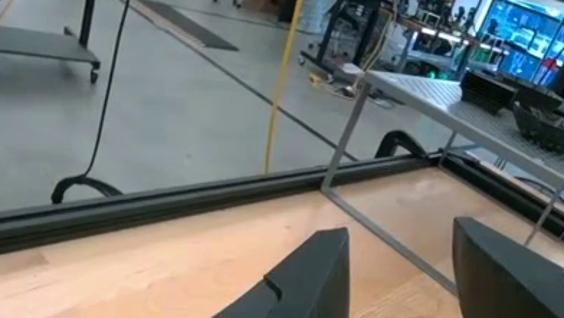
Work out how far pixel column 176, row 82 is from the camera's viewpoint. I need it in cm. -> 329 cm
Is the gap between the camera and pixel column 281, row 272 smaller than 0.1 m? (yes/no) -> yes
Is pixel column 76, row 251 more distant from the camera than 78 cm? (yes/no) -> no
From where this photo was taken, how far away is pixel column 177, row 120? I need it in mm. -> 2737 mm
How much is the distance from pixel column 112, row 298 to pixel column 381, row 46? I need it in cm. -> 464 cm
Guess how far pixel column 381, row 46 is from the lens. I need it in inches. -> 183 in
